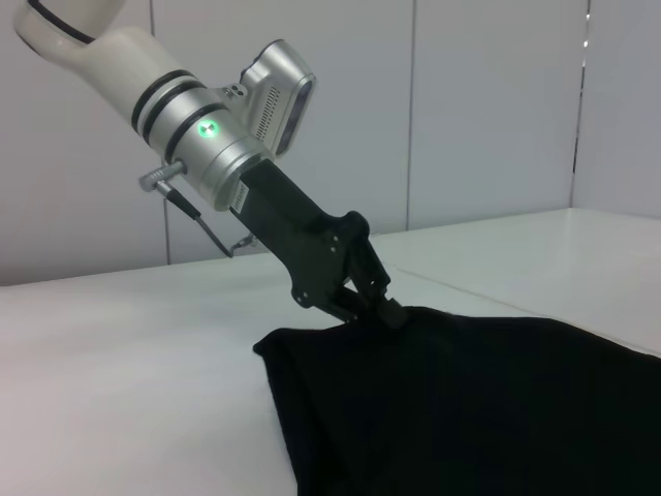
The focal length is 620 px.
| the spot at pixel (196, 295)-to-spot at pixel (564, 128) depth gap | 53.1 cm. |
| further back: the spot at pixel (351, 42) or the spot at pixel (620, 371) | The spot at pixel (351, 42). |
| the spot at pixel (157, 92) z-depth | 46.8 cm. |
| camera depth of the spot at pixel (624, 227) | 106.4 cm. |
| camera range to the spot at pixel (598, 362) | 47.7 cm. |
